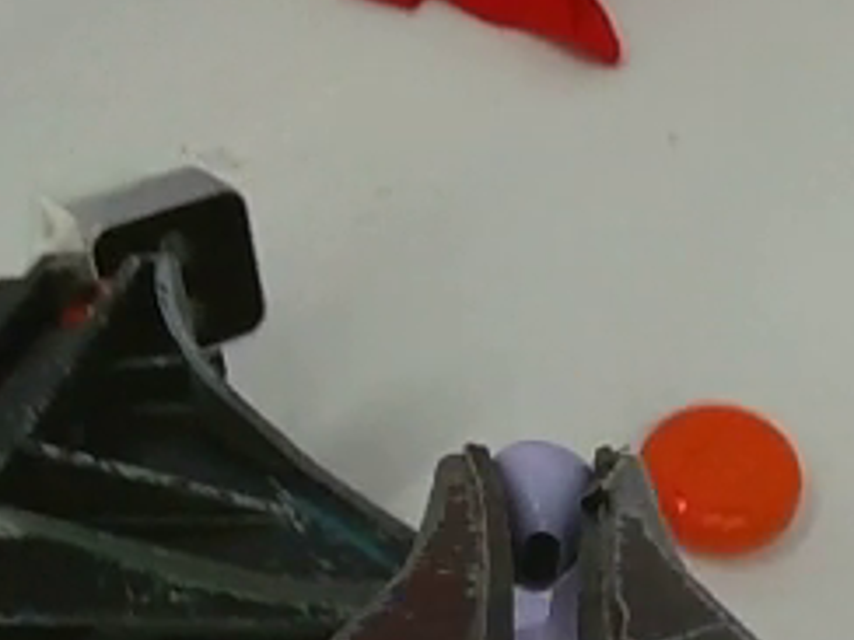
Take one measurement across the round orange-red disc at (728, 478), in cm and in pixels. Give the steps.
Actual size ≈ 4.7 cm
Edge pixels: (701, 406), (755, 550)
Size in pixels = √((755 − 701)² + (550 − 406)²) = 154 px
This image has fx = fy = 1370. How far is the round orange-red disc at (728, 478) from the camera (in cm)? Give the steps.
Distance from the camera = focal length × actual size / size in pixels = 1370 × 4.7 / 154 = 41.8 cm
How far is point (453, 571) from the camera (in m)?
0.107
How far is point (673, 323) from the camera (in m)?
0.461
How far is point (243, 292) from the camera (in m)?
0.348
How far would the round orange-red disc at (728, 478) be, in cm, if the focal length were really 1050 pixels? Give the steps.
Distance from the camera = focal length × actual size / size in pixels = 1050 × 4.7 / 154 = 32.0 cm
